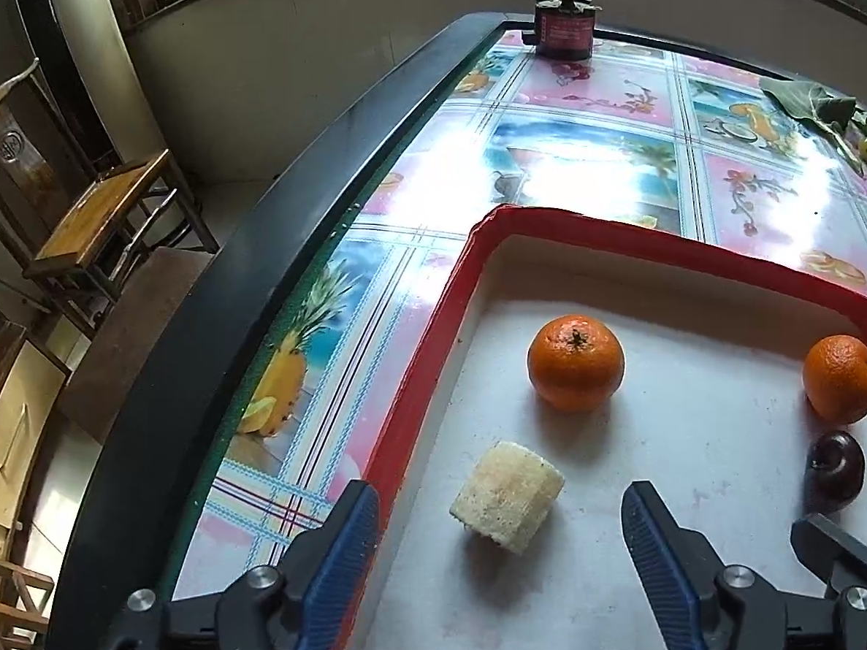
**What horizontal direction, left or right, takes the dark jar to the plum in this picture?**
right

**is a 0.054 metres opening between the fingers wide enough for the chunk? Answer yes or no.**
yes

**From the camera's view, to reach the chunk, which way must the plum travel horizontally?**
left

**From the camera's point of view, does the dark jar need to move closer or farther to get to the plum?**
closer

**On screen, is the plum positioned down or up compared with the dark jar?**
down

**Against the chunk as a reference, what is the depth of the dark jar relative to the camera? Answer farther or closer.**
farther

